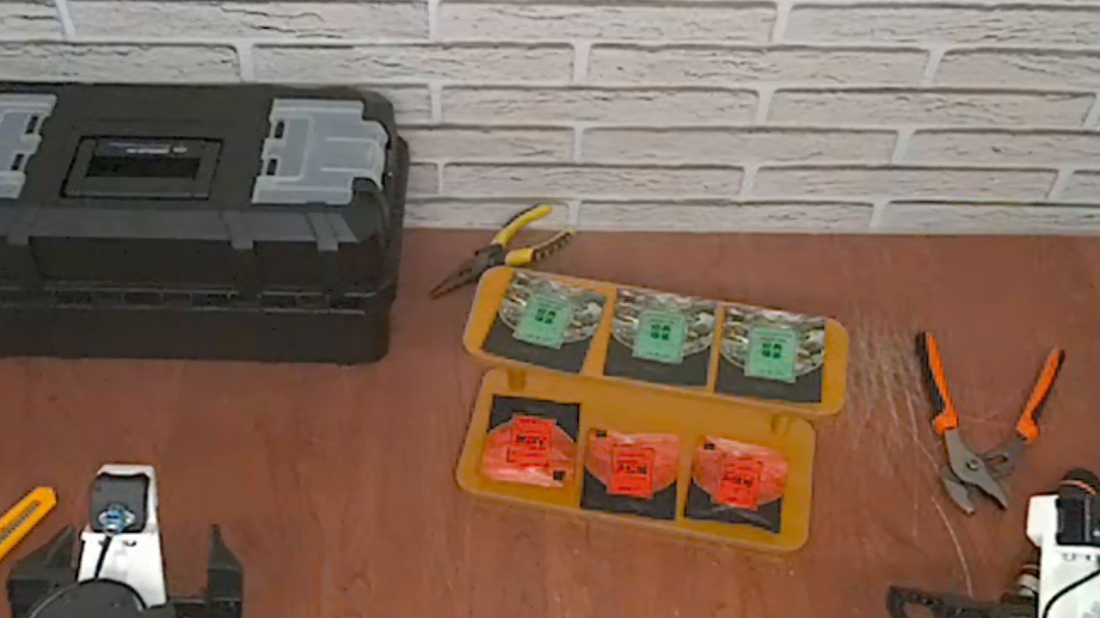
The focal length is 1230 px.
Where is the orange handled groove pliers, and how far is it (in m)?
(969, 475), 1.044 m
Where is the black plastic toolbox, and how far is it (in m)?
(104, 222), 1.007 m
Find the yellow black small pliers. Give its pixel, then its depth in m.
(513, 244), 1.223 m
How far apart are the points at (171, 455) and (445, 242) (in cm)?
34.5
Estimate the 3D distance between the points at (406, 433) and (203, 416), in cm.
18.0
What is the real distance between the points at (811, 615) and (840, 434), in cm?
18.5
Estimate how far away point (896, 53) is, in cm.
110.9
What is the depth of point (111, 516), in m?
0.693
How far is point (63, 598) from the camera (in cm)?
64.9
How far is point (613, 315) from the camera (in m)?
0.977
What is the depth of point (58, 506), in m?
1.027
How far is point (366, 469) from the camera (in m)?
1.062
